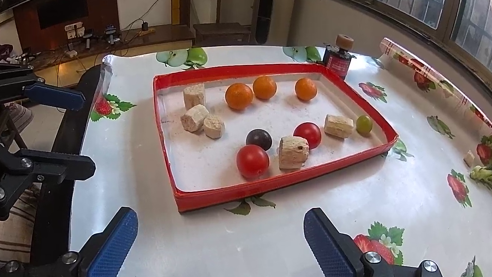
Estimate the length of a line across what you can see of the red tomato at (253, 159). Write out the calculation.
Actual size ≈ 3.1 cm
Endpoints: (237, 168), (266, 153)
Size in the image = √((266 - 237)² + (168 - 153)²) = 33 px
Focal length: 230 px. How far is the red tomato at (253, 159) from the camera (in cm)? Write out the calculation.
Depth = focal length · actual size / size in the image = 230 · 3.1 / 33 = 21.6 cm
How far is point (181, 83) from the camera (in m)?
0.33
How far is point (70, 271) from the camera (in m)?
0.06
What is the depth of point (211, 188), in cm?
21.6
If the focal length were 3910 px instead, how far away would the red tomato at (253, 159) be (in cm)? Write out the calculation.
Depth = focal length · actual size / size in the image = 3910 · 3.1 / 33 = 367.3 cm
